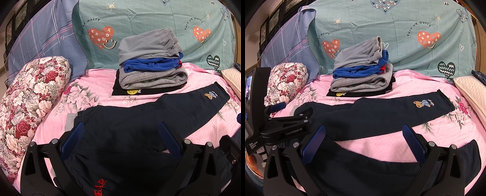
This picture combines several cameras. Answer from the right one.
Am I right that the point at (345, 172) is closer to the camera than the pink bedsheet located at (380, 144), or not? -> yes
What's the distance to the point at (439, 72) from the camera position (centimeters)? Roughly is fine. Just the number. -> 41
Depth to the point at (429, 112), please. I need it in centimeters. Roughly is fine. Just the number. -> 25
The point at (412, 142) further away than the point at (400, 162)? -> no
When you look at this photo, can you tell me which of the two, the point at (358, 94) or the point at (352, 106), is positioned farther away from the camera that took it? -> point at (358, 94)
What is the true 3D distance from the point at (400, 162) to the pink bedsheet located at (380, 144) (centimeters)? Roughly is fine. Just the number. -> 7
